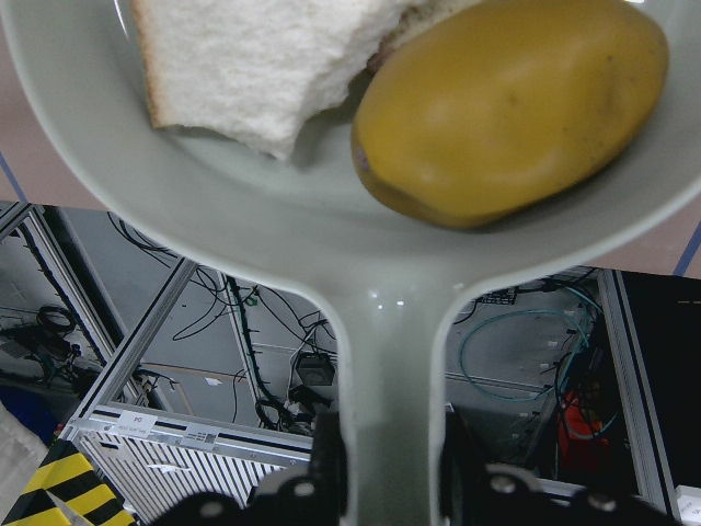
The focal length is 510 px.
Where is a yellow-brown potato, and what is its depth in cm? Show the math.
Position in the image: (509, 104)
Endpoints: (356, 167), (665, 36)
Size in the image = √((665 - 356)² + (167 - 36)²) = 336 px
Real size ≈ 9.0 cm
Distance from the camera = focal length · real size / size in the image = 510 · 9.0 / 336 = 13.7 cm
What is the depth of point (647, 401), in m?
1.02
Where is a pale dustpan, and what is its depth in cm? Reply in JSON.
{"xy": [330, 219], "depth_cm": 17.9}
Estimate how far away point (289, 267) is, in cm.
15.0
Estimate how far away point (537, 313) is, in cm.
149.2
